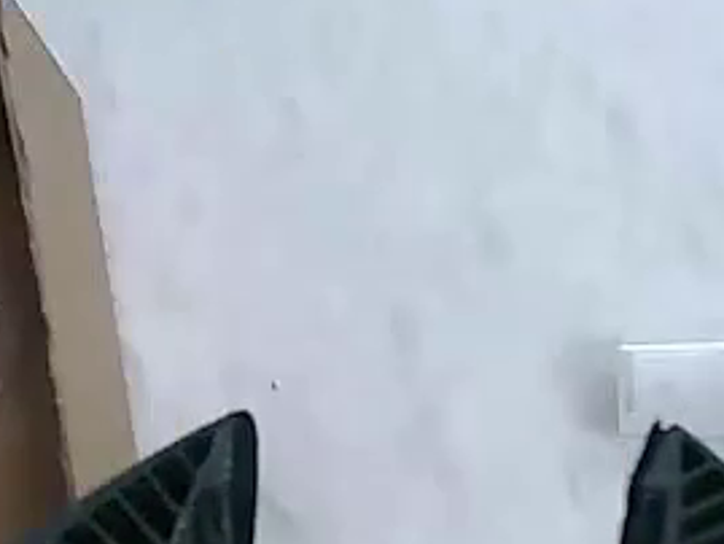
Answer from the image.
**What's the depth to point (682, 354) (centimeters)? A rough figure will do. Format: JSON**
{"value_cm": 23}

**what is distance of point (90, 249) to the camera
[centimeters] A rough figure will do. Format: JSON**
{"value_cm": 24}

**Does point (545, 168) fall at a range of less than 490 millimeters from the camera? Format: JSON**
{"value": true}

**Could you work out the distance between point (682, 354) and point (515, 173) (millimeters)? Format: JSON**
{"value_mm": 50}

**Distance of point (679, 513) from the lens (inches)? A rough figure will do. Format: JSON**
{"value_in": 5}

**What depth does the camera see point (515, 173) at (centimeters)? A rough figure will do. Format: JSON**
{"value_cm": 25}

